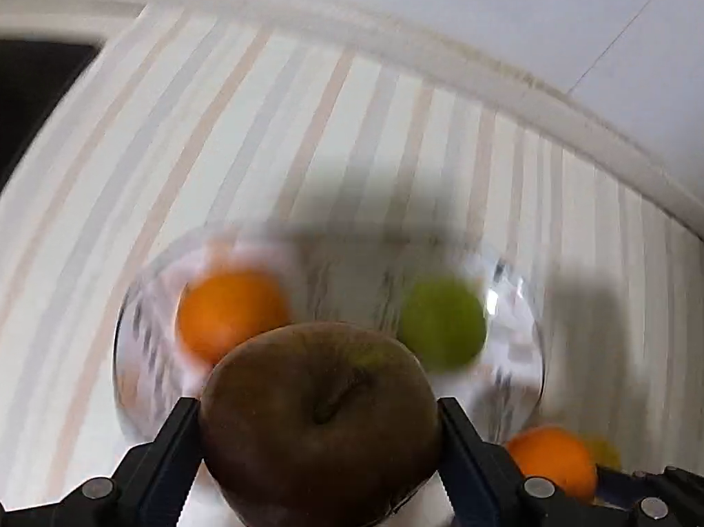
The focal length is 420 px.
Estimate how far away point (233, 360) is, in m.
0.10
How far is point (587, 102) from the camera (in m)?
0.31
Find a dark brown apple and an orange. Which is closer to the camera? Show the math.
Dark brown apple: at (321, 431), depth ≈ 9.0 cm
Orange: at (226, 310), depth ≈ 21.2 cm
Depths: 9.0 < 21.2
Answer: dark brown apple
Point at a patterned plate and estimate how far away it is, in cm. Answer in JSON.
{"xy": [355, 276], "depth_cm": 27.6}
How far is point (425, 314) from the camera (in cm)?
23.1
